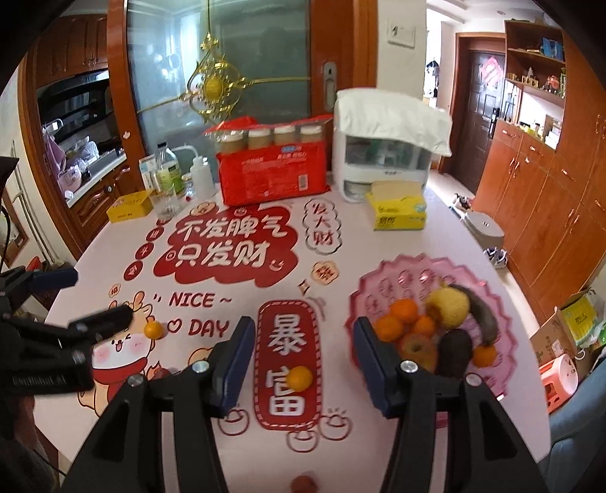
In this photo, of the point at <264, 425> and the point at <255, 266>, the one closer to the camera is the point at <264, 425>.
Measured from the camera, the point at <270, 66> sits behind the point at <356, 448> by 28.9 centimeters.
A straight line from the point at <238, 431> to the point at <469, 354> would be 32.6 centimeters long.
